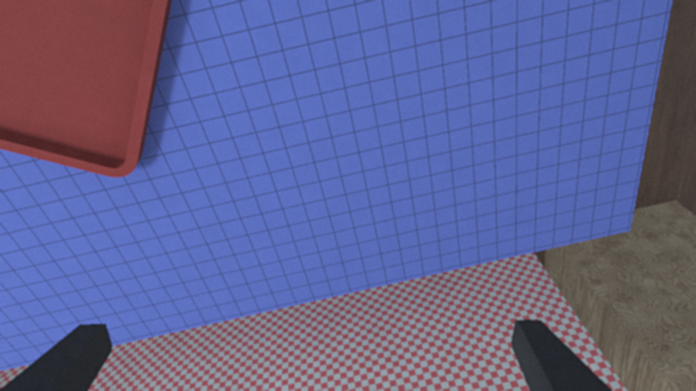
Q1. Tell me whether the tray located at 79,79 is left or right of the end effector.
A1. left

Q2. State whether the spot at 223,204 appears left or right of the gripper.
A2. left

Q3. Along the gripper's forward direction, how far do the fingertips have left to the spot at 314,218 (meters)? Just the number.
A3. 0.264

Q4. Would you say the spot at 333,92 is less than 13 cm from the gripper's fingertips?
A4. No.

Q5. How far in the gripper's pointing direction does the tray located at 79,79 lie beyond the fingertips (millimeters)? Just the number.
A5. 228

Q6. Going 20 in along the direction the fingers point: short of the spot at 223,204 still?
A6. No.

